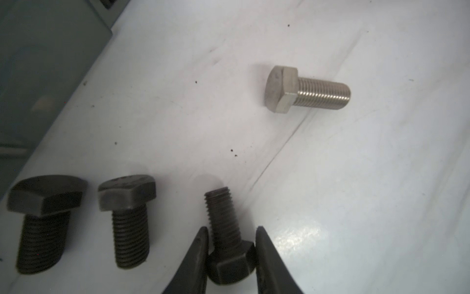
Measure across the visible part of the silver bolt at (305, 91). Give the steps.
Physical size ≈ 5.1 cm
Endpoints: (266, 87), (349, 97)
Size in the image = √((349 - 266)² + (97 - 87)²) = 84 px
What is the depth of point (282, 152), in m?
0.11
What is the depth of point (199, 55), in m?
0.11
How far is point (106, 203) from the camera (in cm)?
7.4
